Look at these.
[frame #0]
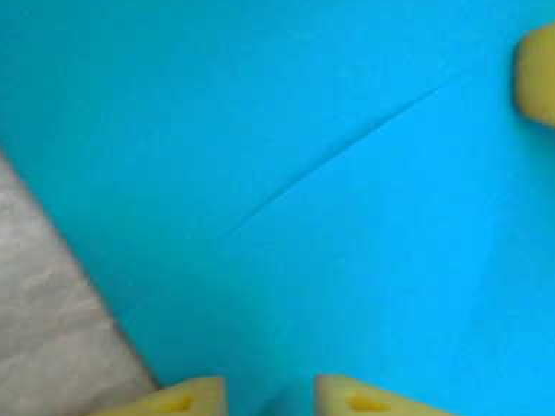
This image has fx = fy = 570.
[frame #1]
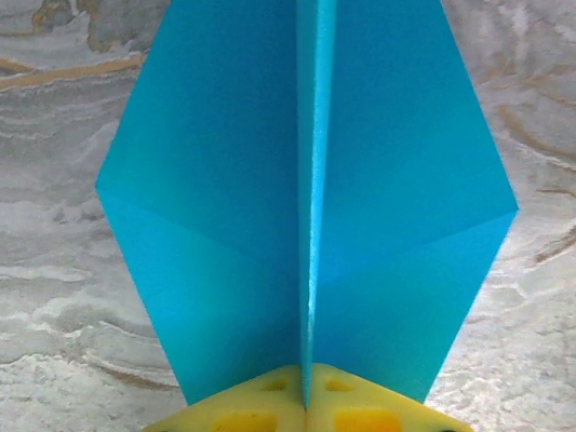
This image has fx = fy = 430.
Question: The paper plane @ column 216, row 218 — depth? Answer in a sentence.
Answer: Relative to the camera, the paper plane @ column 216, row 218 sits at a depth of 6.9 cm.

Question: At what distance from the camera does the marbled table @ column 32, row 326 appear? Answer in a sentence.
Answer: The distance from the camera to the marbled table @ column 32, row 326 is 10.2 cm.

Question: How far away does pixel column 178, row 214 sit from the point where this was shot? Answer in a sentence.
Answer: The picture puts pixel column 178, row 214 at a depth of 6.9 cm.

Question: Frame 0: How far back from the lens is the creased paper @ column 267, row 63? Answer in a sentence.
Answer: Along the camera's viewing axis, the creased paper @ column 267, row 63 is 9.2 cm out.

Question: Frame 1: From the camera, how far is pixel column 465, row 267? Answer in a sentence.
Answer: Measured from the camera, pixel column 465, row 267 is 7.1 cm away.

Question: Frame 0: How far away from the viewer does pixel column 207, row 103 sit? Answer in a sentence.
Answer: The picture puts pixel column 207, row 103 at a depth of 8.8 cm.

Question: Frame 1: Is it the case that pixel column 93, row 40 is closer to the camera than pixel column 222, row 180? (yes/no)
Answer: No.

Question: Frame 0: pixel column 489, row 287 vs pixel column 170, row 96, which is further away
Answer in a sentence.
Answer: Of pixel column 489, row 287 and pixel column 170, row 96, the more remote from the camera is pixel column 489, row 287.

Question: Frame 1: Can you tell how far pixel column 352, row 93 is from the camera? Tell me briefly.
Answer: The camera depth at pixel column 352, row 93 is 6.9 cm.

